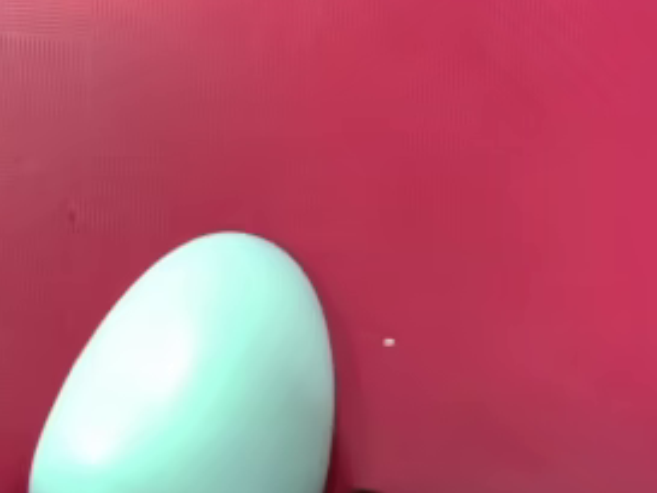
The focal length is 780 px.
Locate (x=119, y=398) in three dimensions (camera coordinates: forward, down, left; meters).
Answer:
(0.089, 0.018, 0.025)

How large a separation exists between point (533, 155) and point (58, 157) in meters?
0.060

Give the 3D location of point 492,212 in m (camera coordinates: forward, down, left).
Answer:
(0.104, -0.004, -0.020)

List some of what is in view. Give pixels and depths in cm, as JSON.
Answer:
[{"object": "white spoon", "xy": [181, 448], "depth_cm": 8.9}]

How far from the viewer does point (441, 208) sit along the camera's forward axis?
0.338ft

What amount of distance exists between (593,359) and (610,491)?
0.017 m

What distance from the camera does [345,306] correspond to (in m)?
0.101

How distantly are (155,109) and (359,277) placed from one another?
0.033m

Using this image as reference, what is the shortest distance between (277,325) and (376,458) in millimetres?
22

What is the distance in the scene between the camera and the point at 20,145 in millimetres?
93

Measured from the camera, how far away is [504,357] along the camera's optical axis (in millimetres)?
104

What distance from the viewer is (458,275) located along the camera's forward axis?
0.103 m

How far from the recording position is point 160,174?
0.317ft

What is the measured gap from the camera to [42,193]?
0.094 meters

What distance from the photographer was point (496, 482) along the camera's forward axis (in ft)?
0.342
